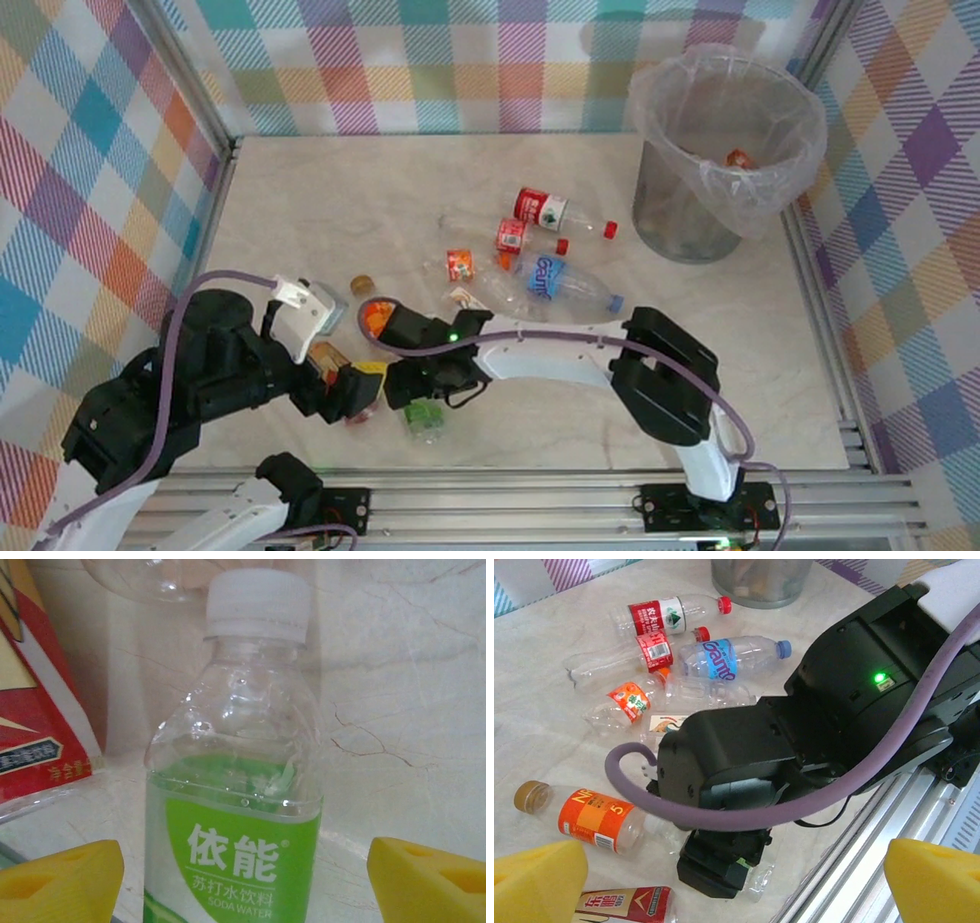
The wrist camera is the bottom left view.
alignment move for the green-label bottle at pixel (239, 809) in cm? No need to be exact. 0 cm left, 2 cm up
